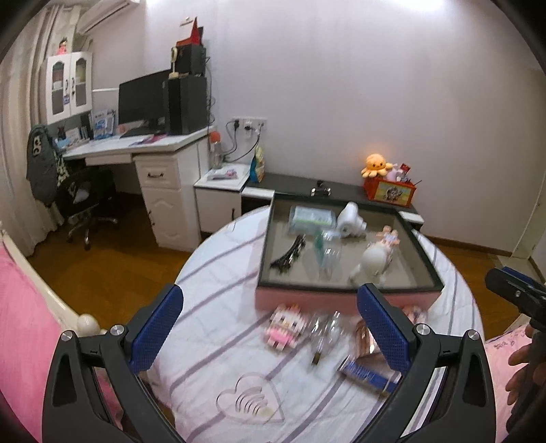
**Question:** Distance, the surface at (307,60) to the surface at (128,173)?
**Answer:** Approx. 1.875 meters

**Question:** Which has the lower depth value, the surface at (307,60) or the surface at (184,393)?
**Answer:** The surface at (184,393)

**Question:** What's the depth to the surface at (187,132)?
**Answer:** Approx. 1.101 meters

